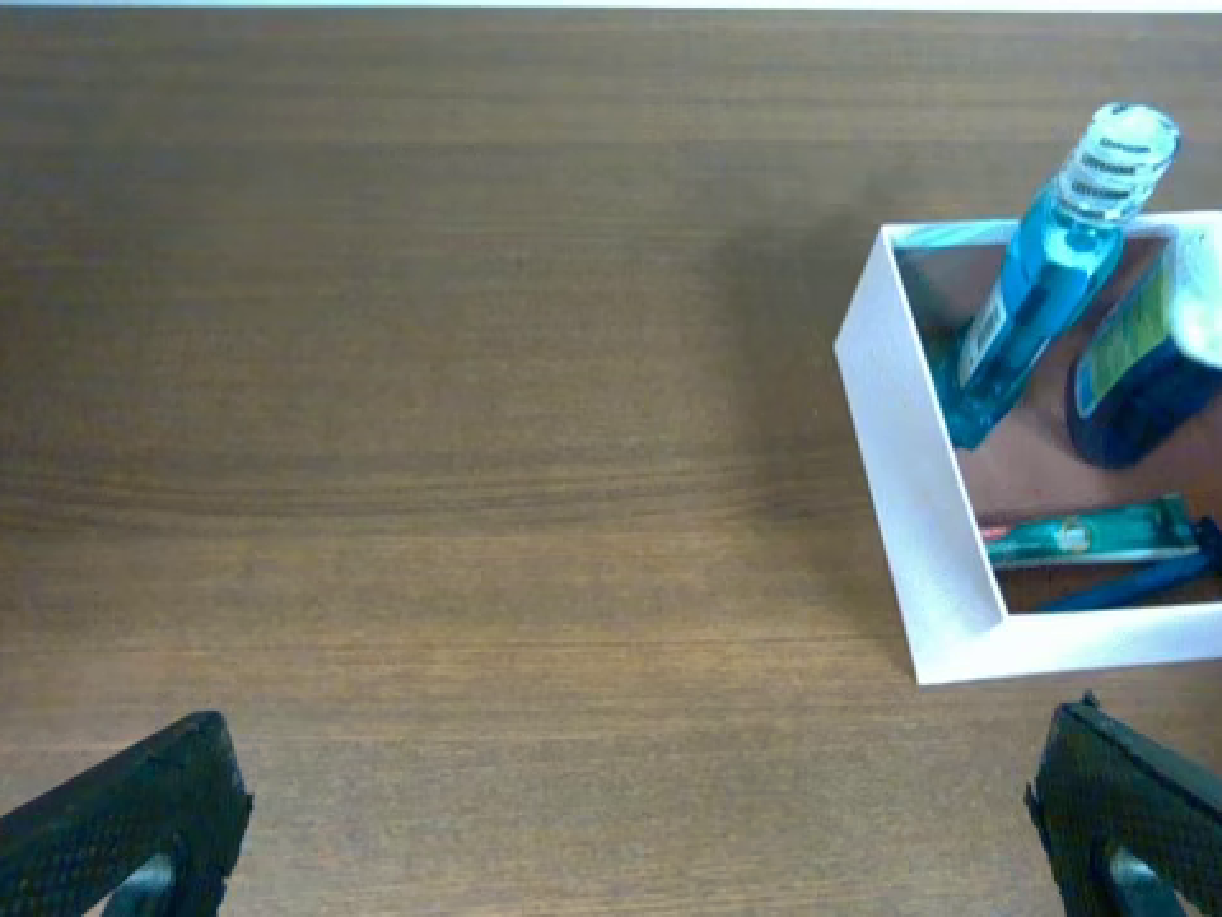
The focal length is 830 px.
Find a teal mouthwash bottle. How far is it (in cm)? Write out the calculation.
Location: (1065, 245)
Endpoints: (1009, 249), (1092, 299)
Apparent size = sqrt((1092 - 1009)^2 + (299 - 249)^2) = 97 px
Physical size ≈ 3.9 cm
Depth = focal length * physical size / apparent size = 830 * 3.9 / 97 = 33.4 cm
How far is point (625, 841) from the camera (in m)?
0.336
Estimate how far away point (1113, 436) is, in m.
0.412
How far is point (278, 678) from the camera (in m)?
0.362
